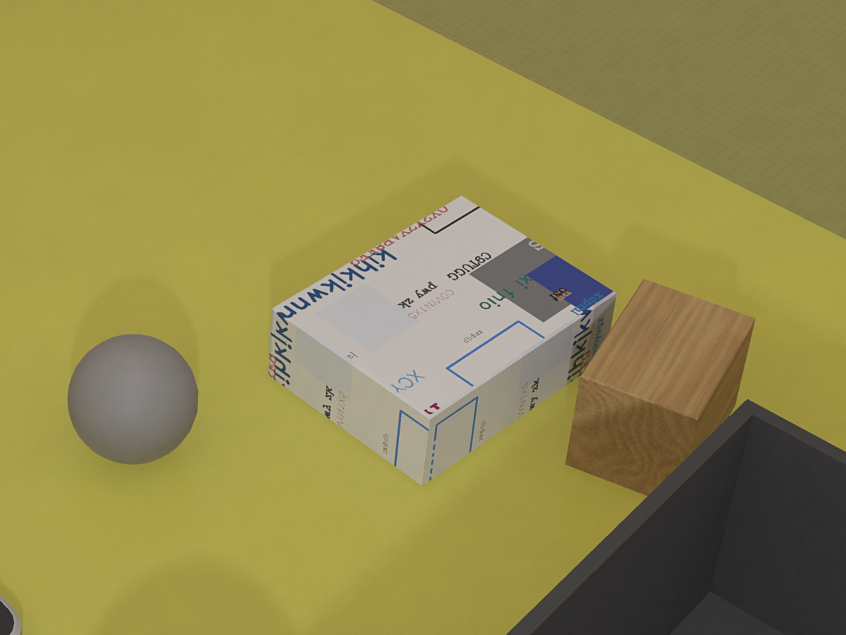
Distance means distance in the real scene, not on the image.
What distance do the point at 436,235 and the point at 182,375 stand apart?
111mm

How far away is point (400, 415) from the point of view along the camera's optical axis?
691mm

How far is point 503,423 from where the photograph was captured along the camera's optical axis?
2.361ft

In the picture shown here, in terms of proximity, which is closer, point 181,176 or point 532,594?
point 532,594

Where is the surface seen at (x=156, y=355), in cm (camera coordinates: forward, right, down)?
(67.8, -8.0, 1.1)

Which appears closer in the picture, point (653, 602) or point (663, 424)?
point (653, 602)

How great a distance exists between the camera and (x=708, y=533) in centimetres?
64.3

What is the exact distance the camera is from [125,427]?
672 millimetres

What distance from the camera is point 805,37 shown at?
7.339 feet

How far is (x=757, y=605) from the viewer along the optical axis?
66.2cm

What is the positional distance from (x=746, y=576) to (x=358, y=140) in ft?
0.84

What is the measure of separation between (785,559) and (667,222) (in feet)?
0.65

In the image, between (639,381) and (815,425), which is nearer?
(639,381)

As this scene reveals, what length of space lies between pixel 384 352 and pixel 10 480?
121 millimetres

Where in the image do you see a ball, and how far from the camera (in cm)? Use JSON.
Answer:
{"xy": [132, 398], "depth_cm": 67.0}

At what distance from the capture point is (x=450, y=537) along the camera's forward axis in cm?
68.4

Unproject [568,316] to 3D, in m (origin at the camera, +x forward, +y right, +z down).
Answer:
(0.722, 0.047, 0.000)

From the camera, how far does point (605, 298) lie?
0.73m

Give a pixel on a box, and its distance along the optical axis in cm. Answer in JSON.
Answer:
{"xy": [439, 337], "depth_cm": 70.9}
